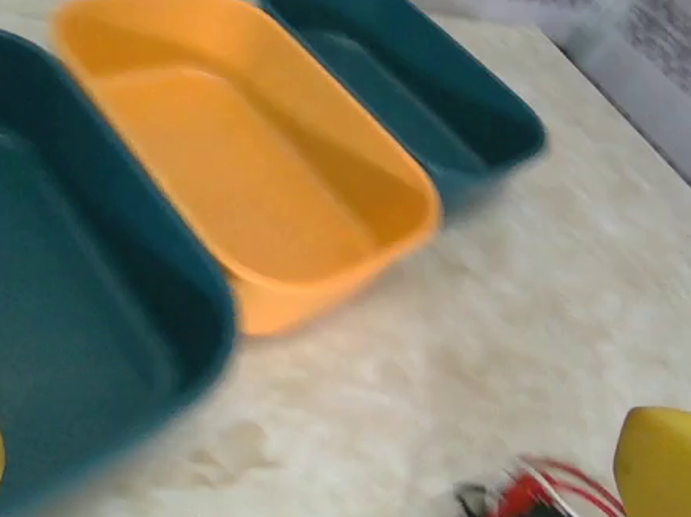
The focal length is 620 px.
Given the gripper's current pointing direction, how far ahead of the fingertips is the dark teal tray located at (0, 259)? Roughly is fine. 20 centimeters
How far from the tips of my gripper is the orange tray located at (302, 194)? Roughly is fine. 34 centimeters
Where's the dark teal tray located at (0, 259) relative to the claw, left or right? left
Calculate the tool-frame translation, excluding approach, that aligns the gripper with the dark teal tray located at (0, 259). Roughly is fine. left by 16 centimeters, down by 9 centimeters
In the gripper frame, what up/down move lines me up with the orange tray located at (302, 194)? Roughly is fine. down by 11 centimeters
